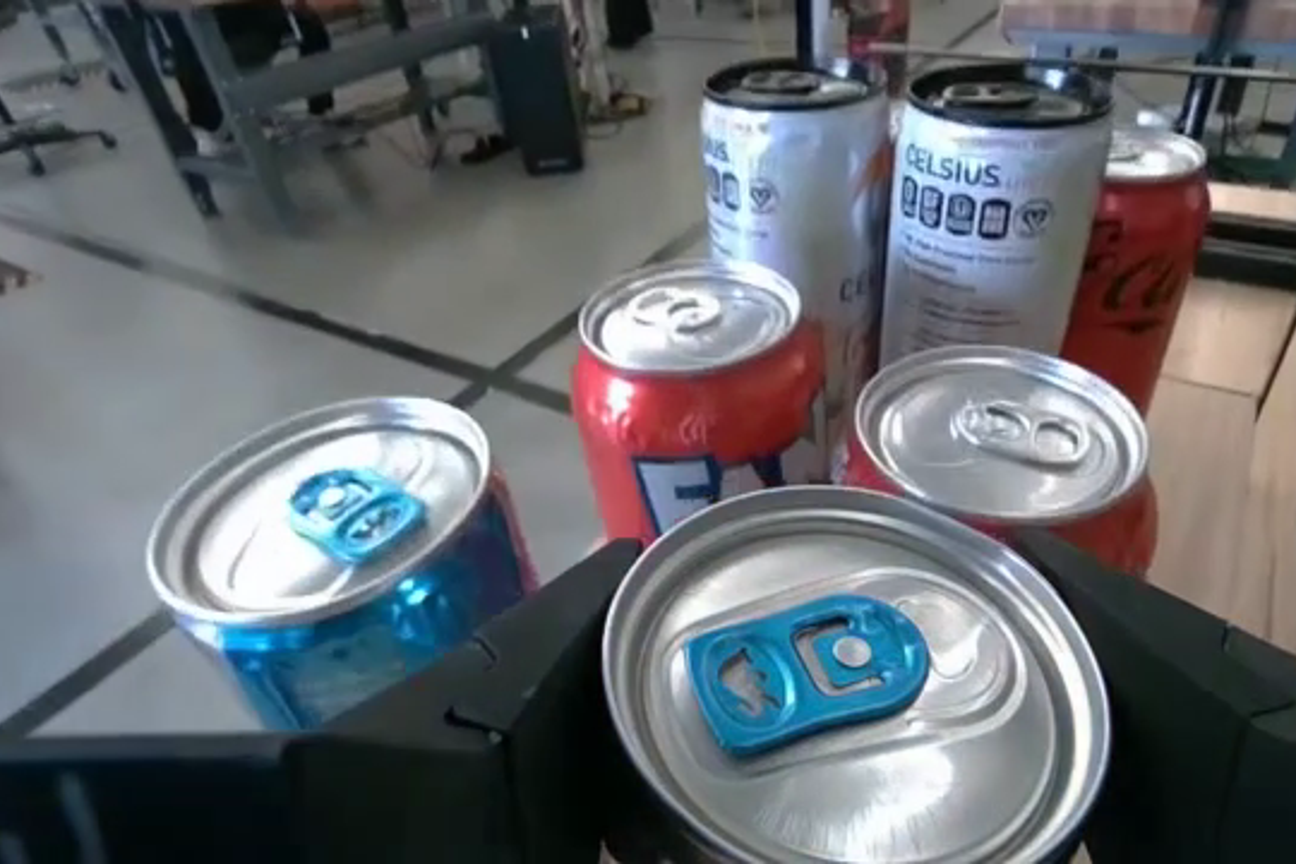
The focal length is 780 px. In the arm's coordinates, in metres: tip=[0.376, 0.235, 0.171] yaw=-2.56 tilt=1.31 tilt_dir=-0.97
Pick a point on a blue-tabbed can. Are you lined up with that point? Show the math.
Blue-tabbed can: at (853, 666)
Where the gripper would land if lowered vertically: (828, 575)
Error right in the image ≈ 0.000 m
Error up in the image ≈ -0.023 m
Image right, in the arm's axes = (cos(yaw), sin(yaw)) = (cos(-2.56), sin(-2.56)) = (-0.836, -0.549)
Image up, in the arm's axes = (-sin(yaw), cos(yaw)) = (0.549, -0.836)
Move = error right * image right + error up * image up = 0.000 * (-0.836, -0.549) + (-0.023) * (0.549, -0.836) = (-0.013, 0.019) m
New position = tip + move = (0.376, 0.235) + (-0.013, 0.019) = (0.363, 0.254) m
Distance to move = sqrt((-0.013)^2 + 0.019^2) = 0.023 m
Lined up (within 0.02 m)? 0.023 >= 0.02, so no
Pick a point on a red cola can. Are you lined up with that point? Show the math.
Red cola can: at (1146, 241)
Where the gripper would land if lowered vertically: (828, 575)
Error right in the image ≈ 0.115 m
Error up in the image ≈ 0.166 m
Image right, in the arm's axes = (cos(yaw), sin(yaw)) = (cos(-2.56), sin(-2.56)) = (-0.836, -0.549)
Image up, in the arm's axes = (-sin(yaw), cos(yaw)) = (0.549, -0.836)
Move = error right * image right + error up * image up = 0.115 * (-0.836, -0.549) + 0.166 * (0.549, -0.836) = (-0.005, -0.202) m
New position = tip + move = (0.376, 0.235) + (-0.005, -0.202) = (0.371, 0.033) m
Distance to move = sqrt((-0.005)^2 + (-0.202)^2) = 0.202 m
Lined up (within 0.02 m)? 0.202 >= 0.02, so no
